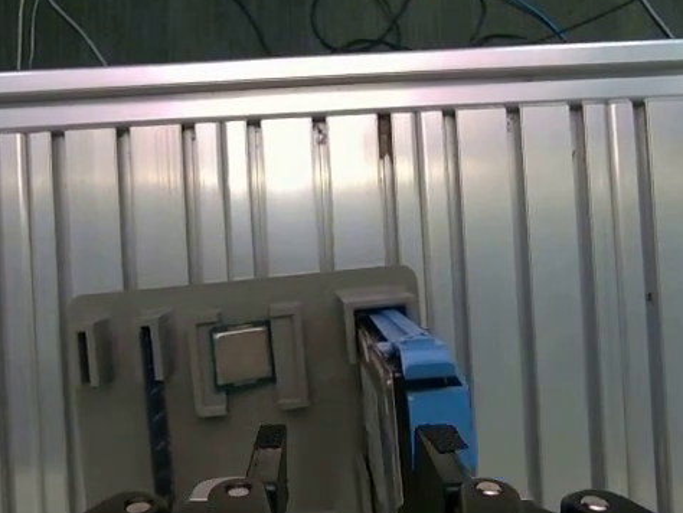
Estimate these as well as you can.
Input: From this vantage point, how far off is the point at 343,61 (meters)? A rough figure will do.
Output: 0.35 meters.
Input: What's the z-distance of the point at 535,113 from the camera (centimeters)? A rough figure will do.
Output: 36 centimeters.
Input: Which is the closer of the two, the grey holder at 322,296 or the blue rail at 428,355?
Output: The blue rail.
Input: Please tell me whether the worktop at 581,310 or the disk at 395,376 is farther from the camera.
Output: The worktop.
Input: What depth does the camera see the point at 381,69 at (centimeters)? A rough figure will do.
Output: 35 centimeters.
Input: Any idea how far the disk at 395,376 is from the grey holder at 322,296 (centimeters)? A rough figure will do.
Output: 15 centimeters.
